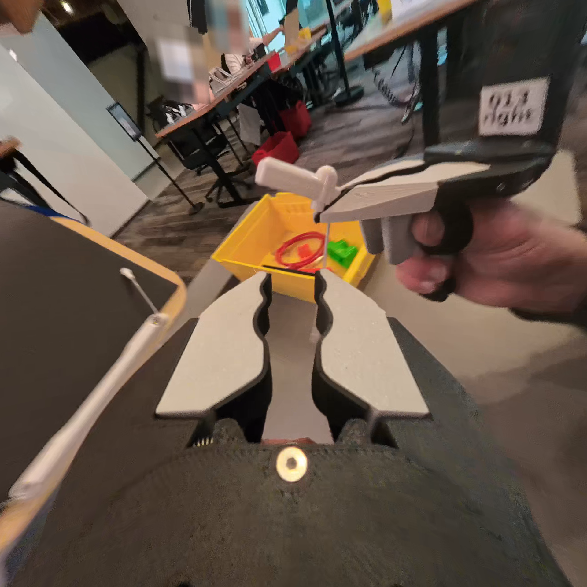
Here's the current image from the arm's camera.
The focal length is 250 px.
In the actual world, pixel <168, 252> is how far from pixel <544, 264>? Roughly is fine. 303 cm or so.
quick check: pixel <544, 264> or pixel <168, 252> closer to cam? The nearer one is pixel <544, 264>.
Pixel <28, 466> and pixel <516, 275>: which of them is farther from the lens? Pixel <28, 466> is the more distant one.
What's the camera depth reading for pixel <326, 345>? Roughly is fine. I'd estimate 8 cm.
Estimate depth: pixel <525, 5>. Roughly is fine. It's roughly 13 cm from the lens.
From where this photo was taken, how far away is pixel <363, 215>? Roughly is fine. Somewhere near 14 cm.
